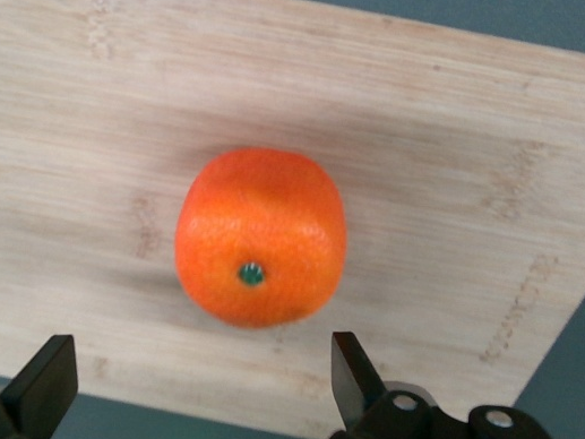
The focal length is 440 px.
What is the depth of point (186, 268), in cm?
16.1
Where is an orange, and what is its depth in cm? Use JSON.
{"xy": [260, 225], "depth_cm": 15.0}
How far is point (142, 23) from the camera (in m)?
0.174
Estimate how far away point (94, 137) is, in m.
0.196
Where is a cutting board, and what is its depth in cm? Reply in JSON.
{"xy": [72, 88], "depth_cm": 18.7}
